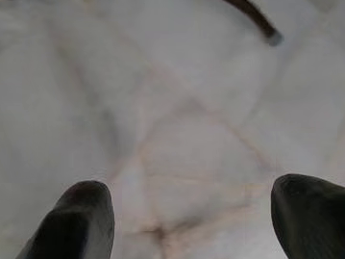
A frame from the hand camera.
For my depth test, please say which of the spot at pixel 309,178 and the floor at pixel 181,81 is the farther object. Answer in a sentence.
Depth comparison of the spot at pixel 309,178 and the floor at pixel 181,81: the farther is the floor at pixel 181,81.
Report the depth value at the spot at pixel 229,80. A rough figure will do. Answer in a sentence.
Along the camera's viewing axis, the spot at pixel 229,80 is 744 millimeters out.
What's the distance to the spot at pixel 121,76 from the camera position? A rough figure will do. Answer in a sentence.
The picture puts the spot at pixel 121,76 at a depth of 735 millimeters.
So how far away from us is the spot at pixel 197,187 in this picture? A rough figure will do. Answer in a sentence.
Along the camera's viewing axis, the spot at pixel 197,187 is 679 millimeters out.
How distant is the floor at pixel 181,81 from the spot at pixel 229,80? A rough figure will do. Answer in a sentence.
In the real scene, the spot at pixel 229,80 and the floor at pixel 181,81 are separated by 89 millimeters, point to point.
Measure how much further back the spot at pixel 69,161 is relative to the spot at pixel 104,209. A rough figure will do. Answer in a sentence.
Seen from the camera, the spot at pixel 69,161 lies further off than the spot at pixel 104,209 by about 589 millimeters.
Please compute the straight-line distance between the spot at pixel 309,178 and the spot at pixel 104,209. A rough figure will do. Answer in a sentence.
The real-world distance between the spot at pixel 309,178 and the spot at pixel 104,209 is approximately 50 millimeters.
